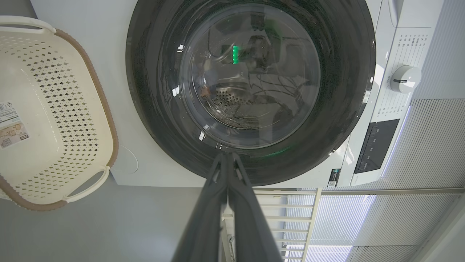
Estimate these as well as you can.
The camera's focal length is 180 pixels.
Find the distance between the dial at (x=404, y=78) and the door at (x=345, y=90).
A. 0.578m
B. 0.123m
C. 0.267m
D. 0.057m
B
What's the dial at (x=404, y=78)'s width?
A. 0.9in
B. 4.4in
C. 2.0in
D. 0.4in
C
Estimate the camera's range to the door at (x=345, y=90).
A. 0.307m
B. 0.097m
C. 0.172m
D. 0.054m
A
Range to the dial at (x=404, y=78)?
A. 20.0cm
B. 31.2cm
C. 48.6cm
B
